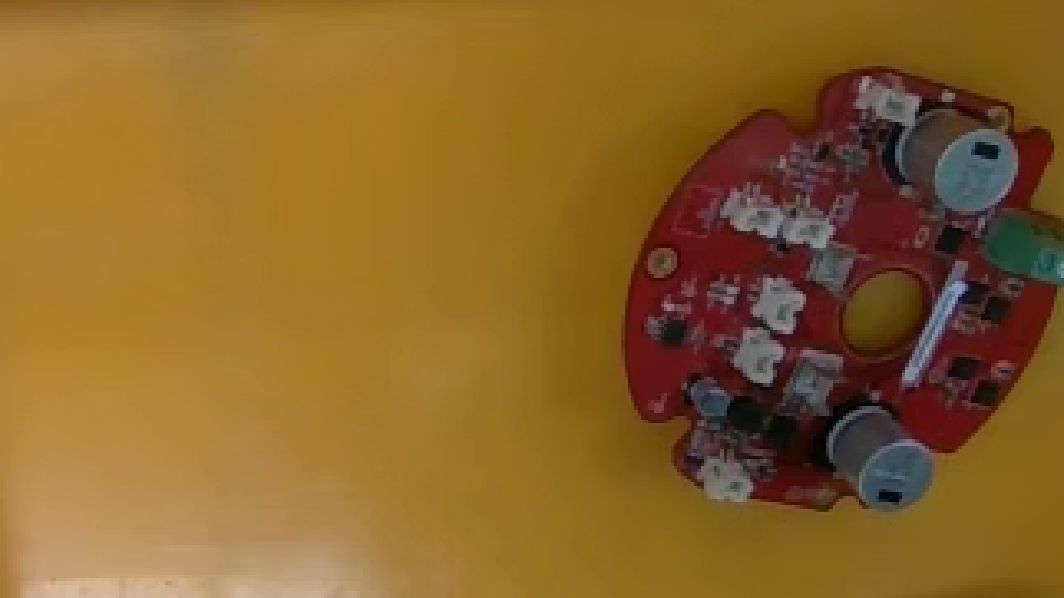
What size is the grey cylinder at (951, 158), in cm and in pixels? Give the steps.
Real span ≈ 2.0 cm
Edges: (904, 135), (1010, 188)
Apparent span = √((1010 - 904)² + (188 - 135)²) = 119 px
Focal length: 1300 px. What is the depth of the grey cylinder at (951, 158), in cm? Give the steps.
Depth = focal length × real span / apparent span = 1300 × 2.0 / 119 = 21.8 cm
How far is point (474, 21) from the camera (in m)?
0.245
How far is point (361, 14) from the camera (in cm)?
24.4
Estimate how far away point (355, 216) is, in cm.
25.7
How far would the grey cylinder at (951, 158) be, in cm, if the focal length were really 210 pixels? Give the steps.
Depth = focal length × real span / apparent span = 210 × 2.0 / 119 = 3.5 cm
